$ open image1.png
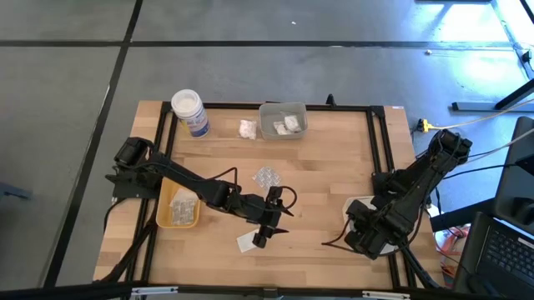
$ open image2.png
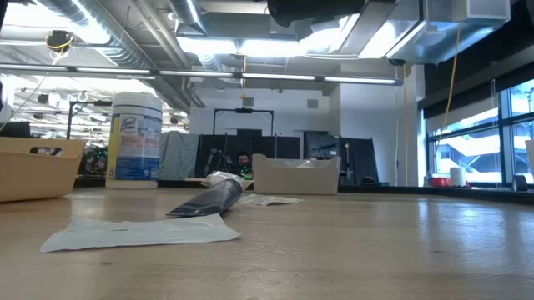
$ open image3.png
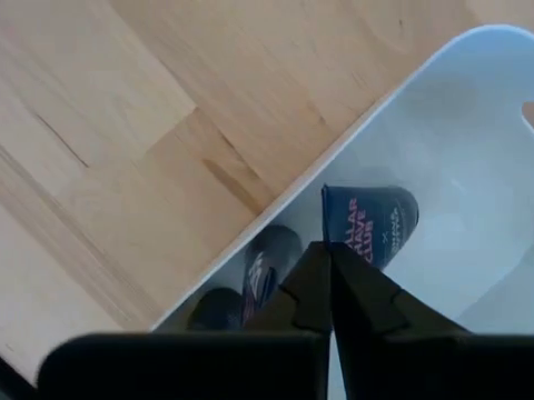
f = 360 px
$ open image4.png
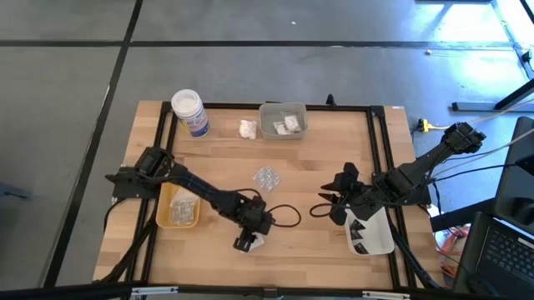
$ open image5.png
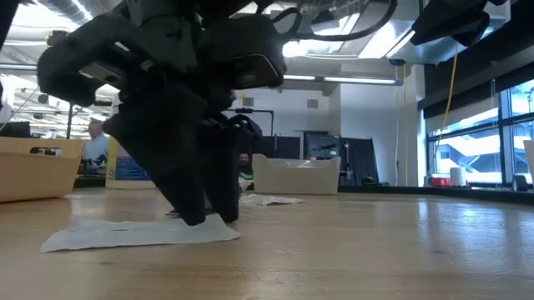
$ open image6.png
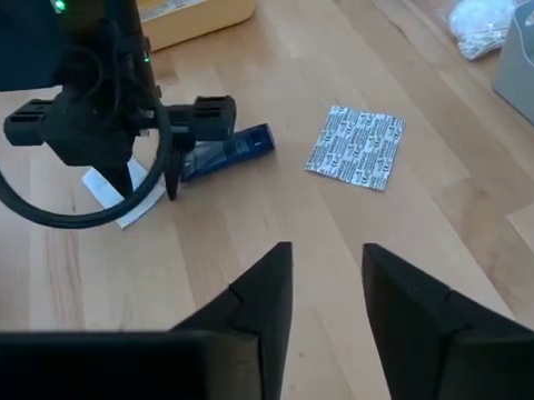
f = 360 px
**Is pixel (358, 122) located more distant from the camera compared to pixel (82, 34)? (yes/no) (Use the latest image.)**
yes

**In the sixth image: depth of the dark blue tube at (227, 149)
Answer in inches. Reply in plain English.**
The depth is 14.5 in.

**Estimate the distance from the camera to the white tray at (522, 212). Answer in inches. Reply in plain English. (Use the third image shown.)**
Its depth is about 7.4 in.

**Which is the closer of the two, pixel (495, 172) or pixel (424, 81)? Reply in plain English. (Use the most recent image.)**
Pretty sure it's pixel (495, 172).

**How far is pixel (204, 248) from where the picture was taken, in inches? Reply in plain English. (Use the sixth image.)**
Estimated at 13.3 in.

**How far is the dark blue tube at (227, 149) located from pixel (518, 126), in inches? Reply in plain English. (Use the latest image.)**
About 11.8 in.

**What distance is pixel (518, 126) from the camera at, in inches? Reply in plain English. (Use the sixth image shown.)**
Roughly 13.7 in from the viewpoint.

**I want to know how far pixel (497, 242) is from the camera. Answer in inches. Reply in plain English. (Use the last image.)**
Maybe 11.6 in.

